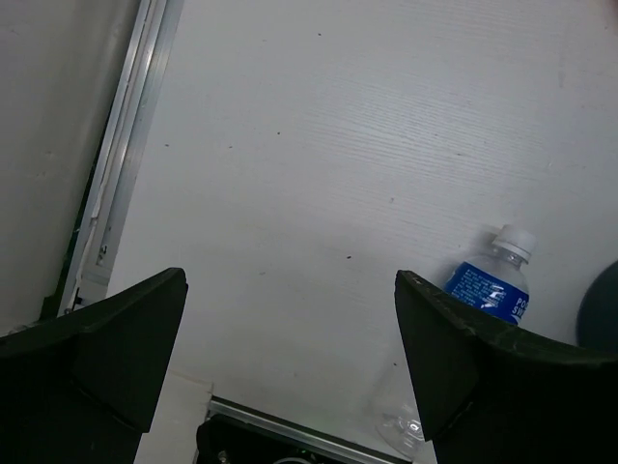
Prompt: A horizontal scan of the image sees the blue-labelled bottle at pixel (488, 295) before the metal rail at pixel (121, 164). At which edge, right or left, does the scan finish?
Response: Left.

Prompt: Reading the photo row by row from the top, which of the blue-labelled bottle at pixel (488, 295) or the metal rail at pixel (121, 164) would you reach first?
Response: The metal rail.

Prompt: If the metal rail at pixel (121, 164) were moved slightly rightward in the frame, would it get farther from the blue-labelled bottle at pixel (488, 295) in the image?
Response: No.

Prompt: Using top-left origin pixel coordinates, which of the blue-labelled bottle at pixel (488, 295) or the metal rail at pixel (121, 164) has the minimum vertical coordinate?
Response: The metal rail.

